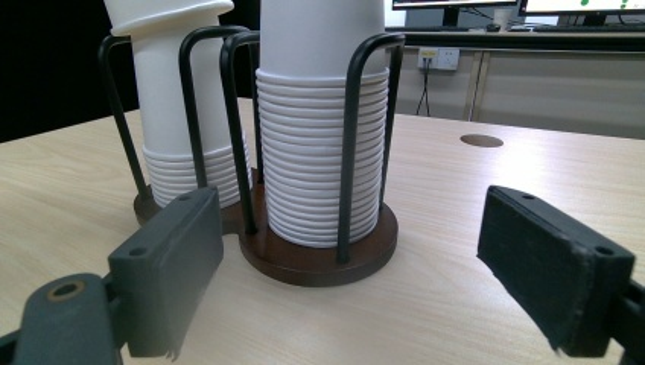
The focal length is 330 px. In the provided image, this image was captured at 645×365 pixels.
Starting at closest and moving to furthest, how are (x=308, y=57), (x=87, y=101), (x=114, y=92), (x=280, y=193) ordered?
1. (x=308, y=57)
2. (x=280, y=193)
3. (x=114, y=92)
4. (x=87, y=101)

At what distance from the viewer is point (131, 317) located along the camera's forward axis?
0.066m

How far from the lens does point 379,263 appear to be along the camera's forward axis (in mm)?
194

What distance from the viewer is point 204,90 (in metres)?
0.210

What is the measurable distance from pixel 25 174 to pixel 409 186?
376 millimetres

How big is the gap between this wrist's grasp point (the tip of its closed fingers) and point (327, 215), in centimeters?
7.7

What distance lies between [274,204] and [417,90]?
152.0 cm

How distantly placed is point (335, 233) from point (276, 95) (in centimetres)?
8.5

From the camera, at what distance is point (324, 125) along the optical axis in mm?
165

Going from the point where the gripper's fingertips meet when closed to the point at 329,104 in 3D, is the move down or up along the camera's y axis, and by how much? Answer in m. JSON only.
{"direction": "up", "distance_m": 0.044}

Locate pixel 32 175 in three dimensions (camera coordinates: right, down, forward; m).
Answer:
(-0.287, -0.006, 0.325)

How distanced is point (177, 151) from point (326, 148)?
106 mm

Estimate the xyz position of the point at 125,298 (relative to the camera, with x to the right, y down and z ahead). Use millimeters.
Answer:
(-39, 23, 65)

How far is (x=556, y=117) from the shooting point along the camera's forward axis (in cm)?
134.8

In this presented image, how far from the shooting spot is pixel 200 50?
0.202 metres

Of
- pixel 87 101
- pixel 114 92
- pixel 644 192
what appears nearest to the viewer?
pixel 114 92

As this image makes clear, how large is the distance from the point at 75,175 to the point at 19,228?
0.095 meters

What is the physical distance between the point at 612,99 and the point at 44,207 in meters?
1.679

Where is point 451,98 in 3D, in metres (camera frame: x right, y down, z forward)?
(0.593, -0.386, 1.514)

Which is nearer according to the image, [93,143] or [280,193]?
[280,193]

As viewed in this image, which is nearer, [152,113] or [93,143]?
[152,113]

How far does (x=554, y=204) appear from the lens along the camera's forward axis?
0.264 m

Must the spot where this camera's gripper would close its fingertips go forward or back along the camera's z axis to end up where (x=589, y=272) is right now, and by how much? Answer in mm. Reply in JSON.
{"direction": "back", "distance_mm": 63}

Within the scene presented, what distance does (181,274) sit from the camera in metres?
0.074

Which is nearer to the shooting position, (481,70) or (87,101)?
(87,101)

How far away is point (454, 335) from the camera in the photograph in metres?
0.156

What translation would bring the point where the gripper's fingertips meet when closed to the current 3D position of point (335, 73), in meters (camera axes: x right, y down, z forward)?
(-0.002, -0.058, 0.045)
